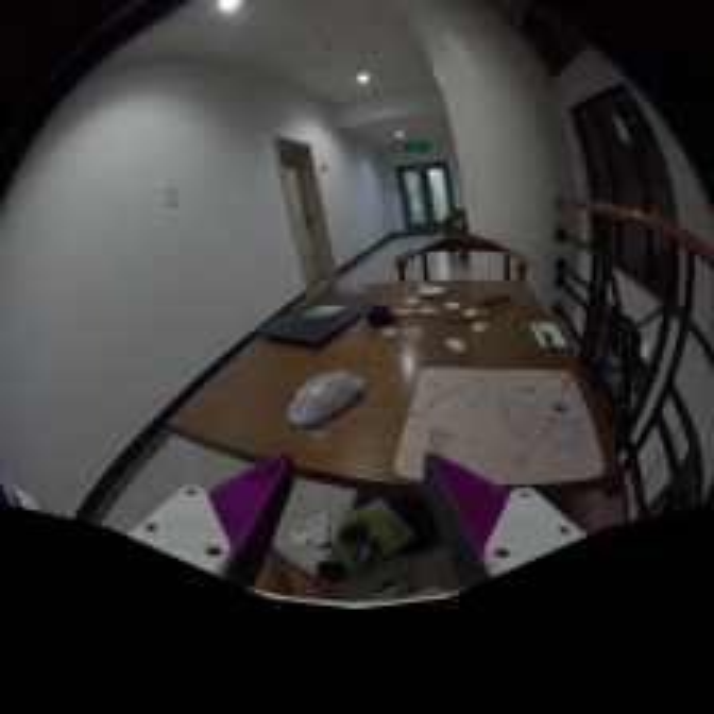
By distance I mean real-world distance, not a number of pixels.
A straight line from pixel 492,422 to pixel 275,412 would be 0.3 metres long.
The photo places pixel 342,221 at a depth of 4.2 metres.
Weighing pixel 304,256 against pixel 349,215 for camera distance, the nearer is pixel 304,256.
